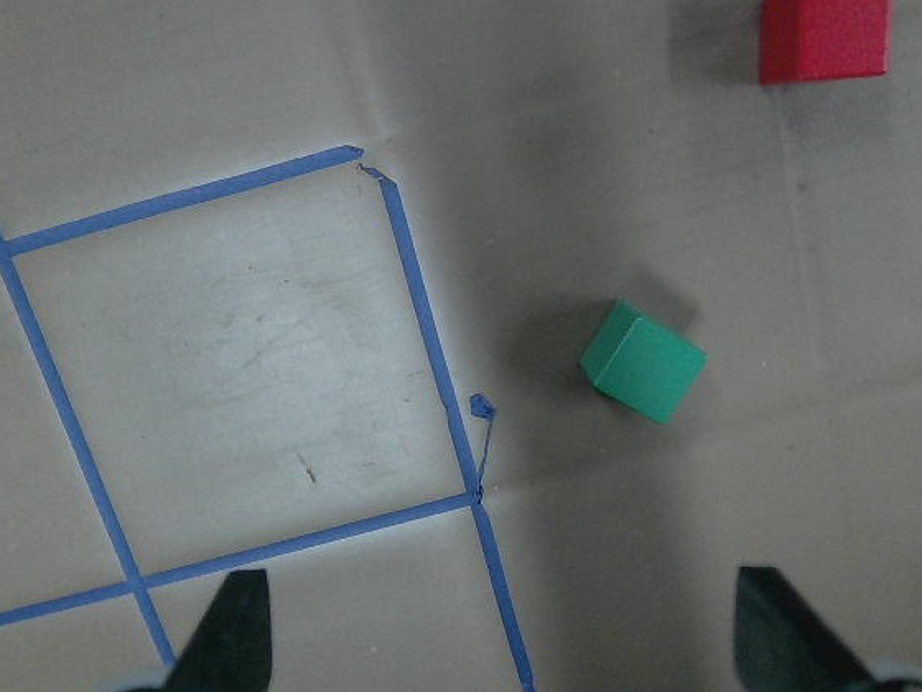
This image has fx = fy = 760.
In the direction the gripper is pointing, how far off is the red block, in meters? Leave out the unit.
0.262

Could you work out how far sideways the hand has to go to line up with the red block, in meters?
right 0.182

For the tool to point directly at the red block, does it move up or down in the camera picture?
up

